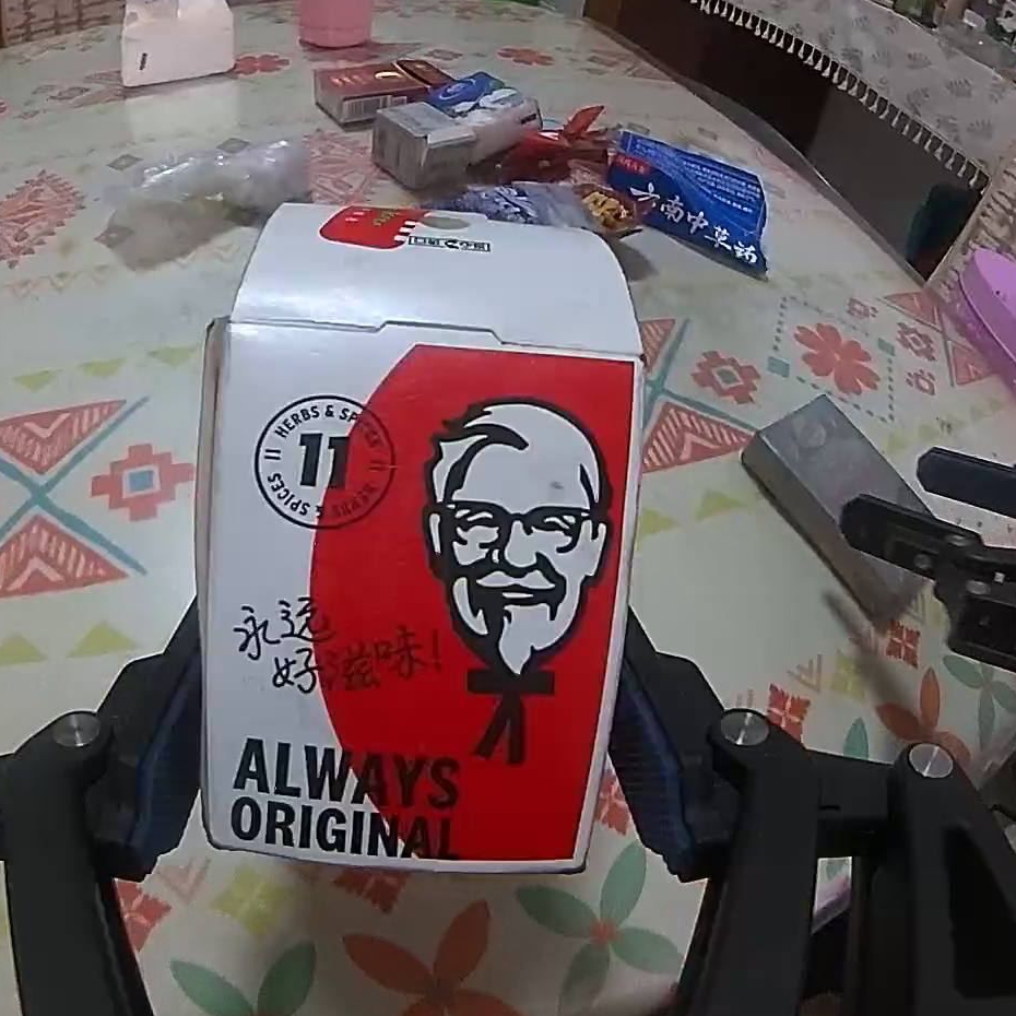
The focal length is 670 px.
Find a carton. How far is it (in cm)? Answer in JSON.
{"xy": [417, 465], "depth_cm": 8.2}
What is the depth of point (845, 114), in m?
1.48
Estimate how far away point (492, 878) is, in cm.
14.7
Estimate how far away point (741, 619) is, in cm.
20.2
